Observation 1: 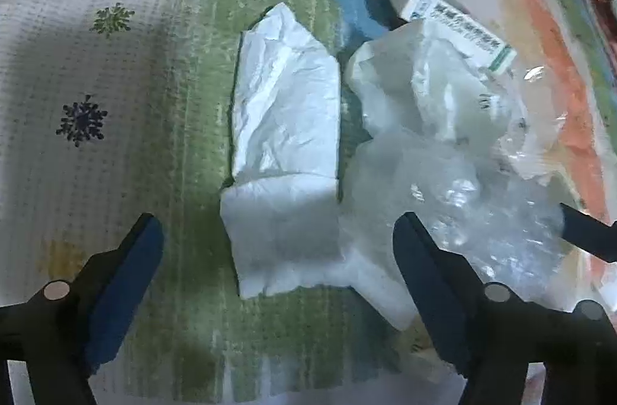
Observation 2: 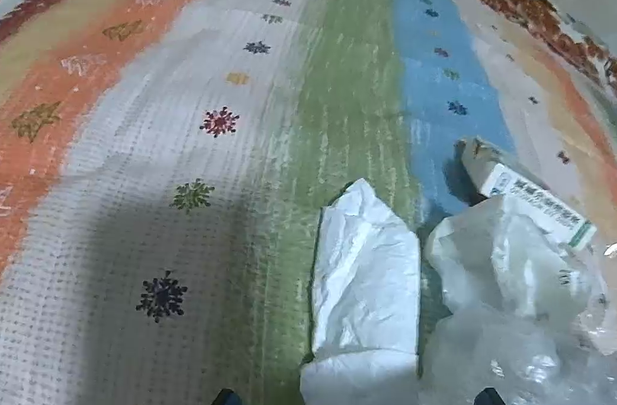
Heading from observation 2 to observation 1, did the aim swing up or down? down
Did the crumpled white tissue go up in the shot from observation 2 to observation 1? yes
